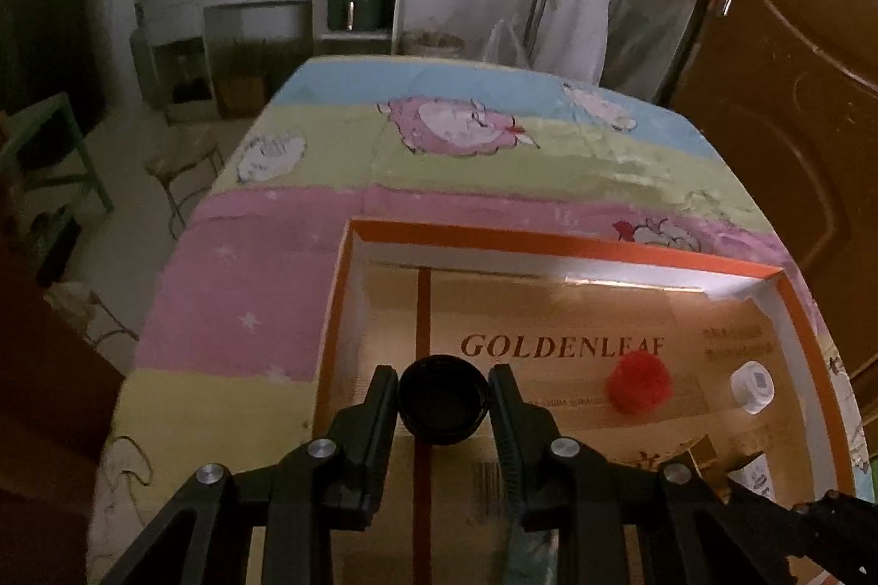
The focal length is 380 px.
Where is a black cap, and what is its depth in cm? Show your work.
Location: (443, 393)
Edge pixels: (443, 354), (443, 445)
Apparent size = 445 - 354 = 91 px
Real size ≈ 3.1 cm
Depth = focal length * real size / apparent size = 380 * 3.1 / 91 = 12.9 cm
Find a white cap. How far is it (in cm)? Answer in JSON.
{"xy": [751, 382], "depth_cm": 15.2}
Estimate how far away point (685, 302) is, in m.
0.201
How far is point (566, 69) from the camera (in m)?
1.107
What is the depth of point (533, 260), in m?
0.187
